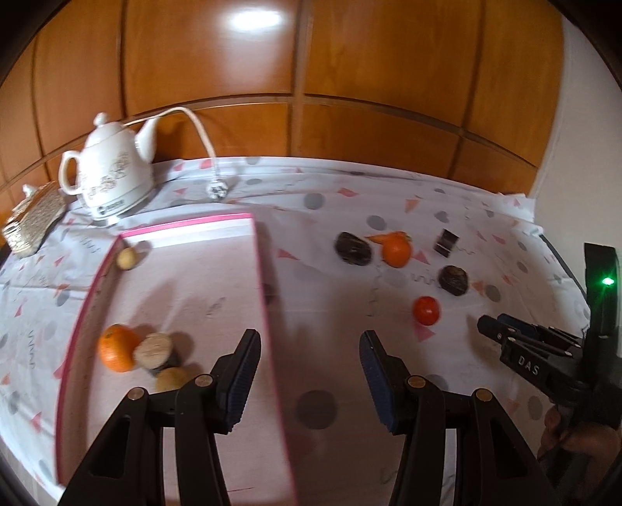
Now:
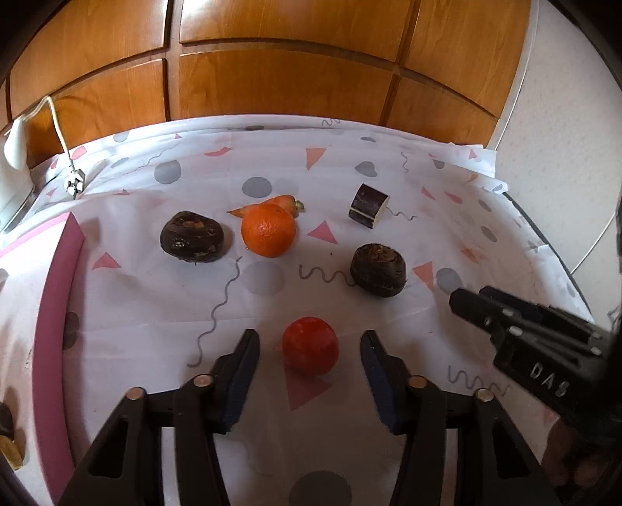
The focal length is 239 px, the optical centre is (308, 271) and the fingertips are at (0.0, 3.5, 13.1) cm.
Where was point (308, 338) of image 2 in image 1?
[428, 305]
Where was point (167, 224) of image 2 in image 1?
[338, 238]
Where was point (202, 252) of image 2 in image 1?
[365, 258]
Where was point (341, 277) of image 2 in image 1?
[434, 283]
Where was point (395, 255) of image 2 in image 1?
[463, 272]
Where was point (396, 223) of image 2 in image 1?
[461, 255]
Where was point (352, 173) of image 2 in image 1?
[433, 219]
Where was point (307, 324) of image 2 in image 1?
[427, 299]
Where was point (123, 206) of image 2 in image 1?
[286, 218]
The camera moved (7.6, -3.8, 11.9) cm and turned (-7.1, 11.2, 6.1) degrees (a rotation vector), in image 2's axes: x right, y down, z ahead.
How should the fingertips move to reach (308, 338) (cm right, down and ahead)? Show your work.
Match in image 1: (428, 305)
Lens distortion: large, but it has little effect on this depth
With the camera's turn undone = (428, 305) rotated by (7.1, -11.2, -6.1) degrees = (375, 264)
Parallax in y = 264 - 338 = -74 px
Pixels from centre = 264 - 271 = -7 px
Depth = (focal length * move down - pixels from centre * move ahead) / parallax = (239 * (-3.8) - (-7) * 11.9) / (-74) = (-908.2 - (-83.3)) / (-74) = -824.9 / (-74) = 11.1 cm
Right of the camera = (x - centre x) * depth / focal length = (308 - 308) * 11.1 / 239 = 0.0 cm
Down from the camera = (y - centre y) * depth / focal length = (338 - 271) * 11.1 / 239 = 3.1 cm
Offset = (right, down, depth) - fingertips = (0.0, 3.1, 11.1) - (0.0, 3.5, 13.1) = (0.0, -0.4, -2.0) cm
Between the fingers? yes
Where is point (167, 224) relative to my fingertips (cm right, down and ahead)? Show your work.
Match in image 1: (338, 238)
Lens distortion: too large to triangulate
Depth ~ 14.1 cm
Right of the camera ~ -9.7 cm
Down from the camera ~ -3.2 cm
Offset = (right, down, depth) - fingertips = (-9.7, -3.2, 14.1) - (0.0, 3.5, 13.1) = (-9.7, -6.7, 1.0) cm
Between the fingers? no
